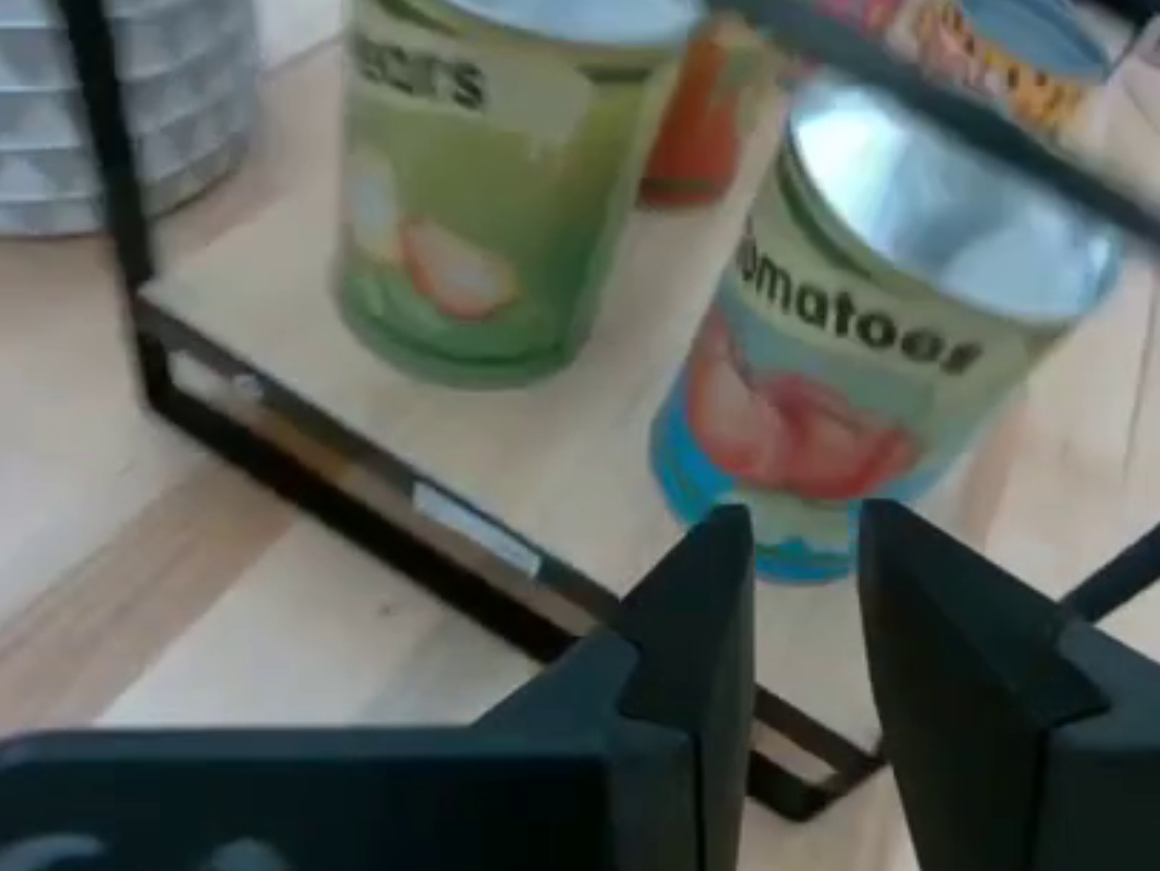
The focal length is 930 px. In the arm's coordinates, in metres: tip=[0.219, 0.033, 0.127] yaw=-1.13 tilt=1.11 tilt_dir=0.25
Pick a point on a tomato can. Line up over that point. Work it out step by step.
Tomato can: at (897, 319)
Where the gripper would land: (550, 860)
Gap right in the image ≈ 0.025 m
Gap up in the image ≈ 0.056 m
Image right, in the arm's axes = (cos(yaw), sin(yaw)) = (cos(-1.13), sin(-1.13)) = (0.427, -0.904)
Image up, in the arm's axes = (-sin(yaw), cos(yaw)) = (0.904, 0.427)
Move = gap right * image right + gap up * image up = 0.025 * (0.427, -0.904) + 0.056 * (0.904, 0.427) = (0.061, 0.001) m
New position = tip + move = (0.219, 0.033) + (0.061, 0.001) = (0.280, 0.034) m
Distance to move = sqrt(0.061^2 + 0.001^2) = 0.061 m
Already lined up (within 0.02 m)? 0.061 >= 0.02, so no
